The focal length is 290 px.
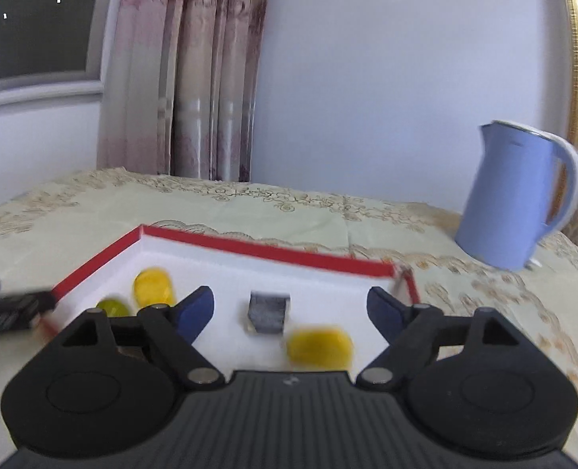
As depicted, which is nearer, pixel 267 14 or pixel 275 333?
pixel 275 333

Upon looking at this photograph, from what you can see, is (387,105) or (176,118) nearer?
(176,118)

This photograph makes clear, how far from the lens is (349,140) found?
1.10 meters

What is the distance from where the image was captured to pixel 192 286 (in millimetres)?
292

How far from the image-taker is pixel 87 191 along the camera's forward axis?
1.650ft

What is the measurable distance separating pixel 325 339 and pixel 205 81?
2.981 feet

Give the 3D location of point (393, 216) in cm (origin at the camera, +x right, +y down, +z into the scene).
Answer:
(19.9, -3.3, 54.3)

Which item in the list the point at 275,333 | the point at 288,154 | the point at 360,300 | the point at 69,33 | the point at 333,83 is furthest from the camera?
the point at 288,154

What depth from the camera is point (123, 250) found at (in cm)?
30.3

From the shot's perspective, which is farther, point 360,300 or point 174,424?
point 360,300

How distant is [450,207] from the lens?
3.265 feet

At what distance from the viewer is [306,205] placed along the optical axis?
0.54 metres

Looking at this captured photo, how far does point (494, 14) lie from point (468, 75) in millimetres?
280

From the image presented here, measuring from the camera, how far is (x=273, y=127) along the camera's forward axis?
1246mm

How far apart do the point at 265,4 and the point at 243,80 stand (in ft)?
1.46

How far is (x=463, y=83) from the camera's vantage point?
2.619 feet

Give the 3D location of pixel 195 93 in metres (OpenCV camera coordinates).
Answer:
(-0.301, -0.448, 0.839)

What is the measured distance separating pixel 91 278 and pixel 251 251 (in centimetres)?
17.8

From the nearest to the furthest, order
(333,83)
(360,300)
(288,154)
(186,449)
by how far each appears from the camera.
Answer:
(186,449), (360,300), (333,83), (288,154)

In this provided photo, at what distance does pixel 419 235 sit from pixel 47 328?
1.734ft

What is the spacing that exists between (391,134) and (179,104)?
75.7cm

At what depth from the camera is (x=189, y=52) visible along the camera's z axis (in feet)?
2.51

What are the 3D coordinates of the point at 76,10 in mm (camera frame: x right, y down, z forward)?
(-720, -736, 571)
